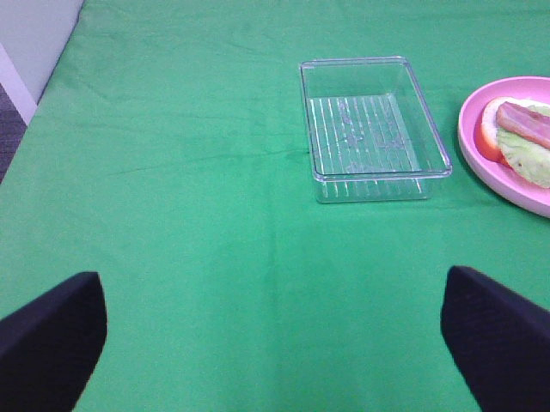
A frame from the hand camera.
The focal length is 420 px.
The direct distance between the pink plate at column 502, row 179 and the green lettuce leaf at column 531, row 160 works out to 4.4 centimetres.
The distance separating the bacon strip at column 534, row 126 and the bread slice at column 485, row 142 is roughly 5.2 centimetres.
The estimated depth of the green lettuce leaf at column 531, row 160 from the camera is 44.3 centimetres.
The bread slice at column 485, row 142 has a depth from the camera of 47.2 centimetres.
